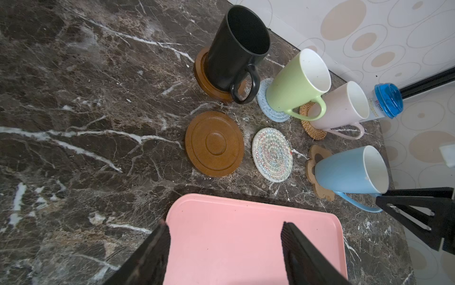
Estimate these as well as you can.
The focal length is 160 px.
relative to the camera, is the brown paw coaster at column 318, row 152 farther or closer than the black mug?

farther

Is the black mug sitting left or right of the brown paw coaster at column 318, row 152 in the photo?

left

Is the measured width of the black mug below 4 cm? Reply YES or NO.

NO

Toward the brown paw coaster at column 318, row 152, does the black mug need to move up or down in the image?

down

